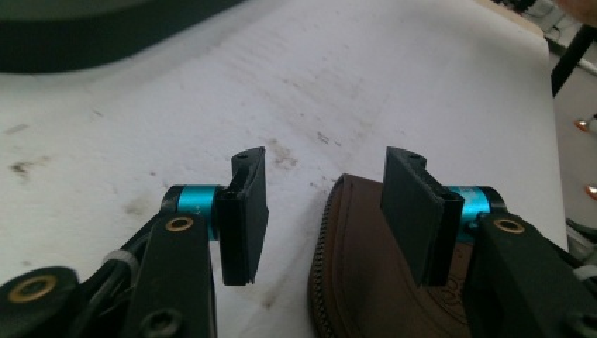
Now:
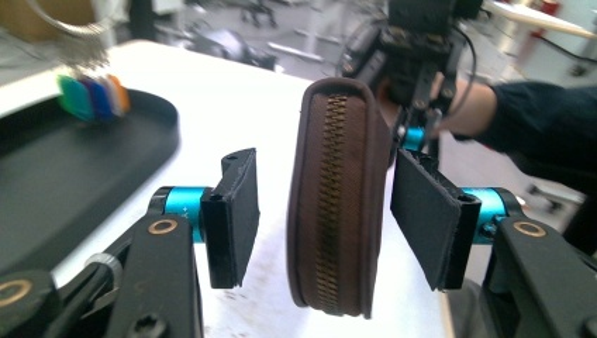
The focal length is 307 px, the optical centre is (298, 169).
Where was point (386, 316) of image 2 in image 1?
hidden
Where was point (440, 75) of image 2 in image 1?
out of view
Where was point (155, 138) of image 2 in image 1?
out of view
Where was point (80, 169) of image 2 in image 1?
out of view
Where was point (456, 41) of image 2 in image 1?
out of view
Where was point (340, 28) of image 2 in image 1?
out of view
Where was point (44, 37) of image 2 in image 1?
out of view
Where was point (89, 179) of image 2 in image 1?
out of view
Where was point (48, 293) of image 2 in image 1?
on the gripper
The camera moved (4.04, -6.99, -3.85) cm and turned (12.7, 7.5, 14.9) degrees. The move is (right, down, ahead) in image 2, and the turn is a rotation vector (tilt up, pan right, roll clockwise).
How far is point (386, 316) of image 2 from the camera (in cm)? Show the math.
Same point in image 1: hidden, so can't triangulate
Depth ≈ 23.1 cm
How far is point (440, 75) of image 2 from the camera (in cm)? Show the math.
Same point in image 1: out of view, so can't triangulate
Depth ≈ 22.5 cm
